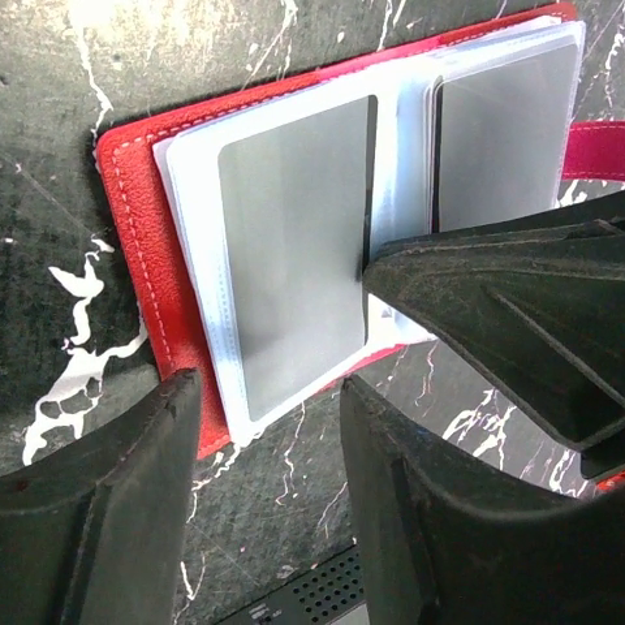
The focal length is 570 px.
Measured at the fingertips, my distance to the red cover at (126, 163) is 6.6 centimeters.
